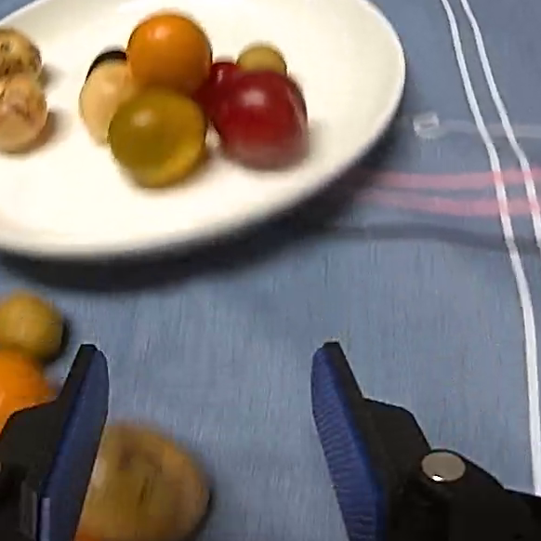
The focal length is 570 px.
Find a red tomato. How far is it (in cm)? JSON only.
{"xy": [257, 112], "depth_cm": 22.9}
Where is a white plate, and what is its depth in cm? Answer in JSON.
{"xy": [57, 201], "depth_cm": 25.7}
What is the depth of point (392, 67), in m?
0.251
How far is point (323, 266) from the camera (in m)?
0.212
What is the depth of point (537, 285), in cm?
18.4
